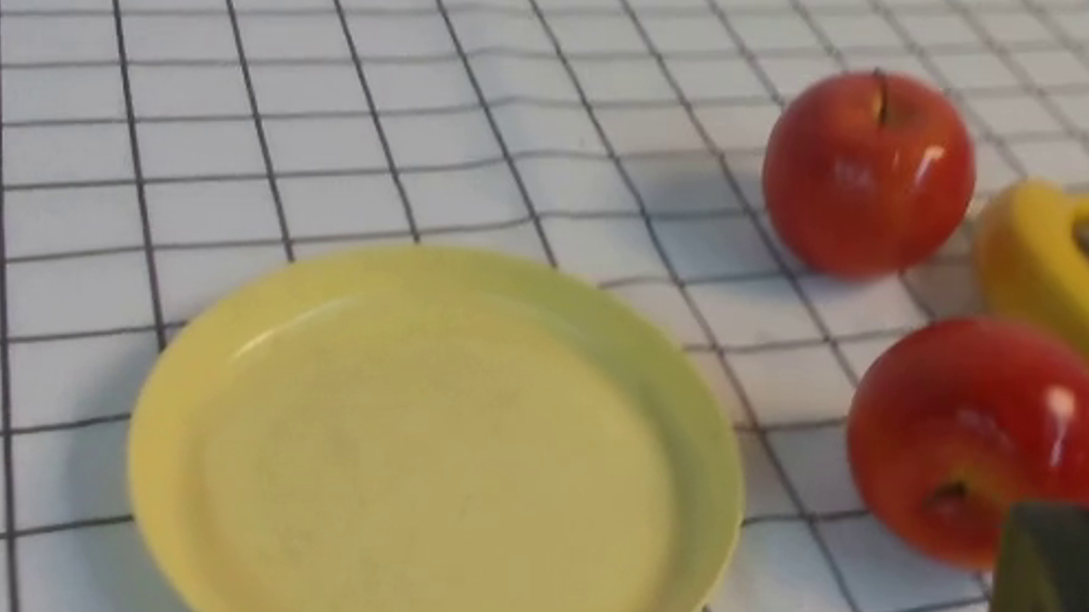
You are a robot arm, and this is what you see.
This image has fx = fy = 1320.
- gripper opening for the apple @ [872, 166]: 7 centimeters
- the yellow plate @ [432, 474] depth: 40 centimeters
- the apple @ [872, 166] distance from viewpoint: 47 centimeters
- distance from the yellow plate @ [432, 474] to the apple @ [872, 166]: 19 centimeters
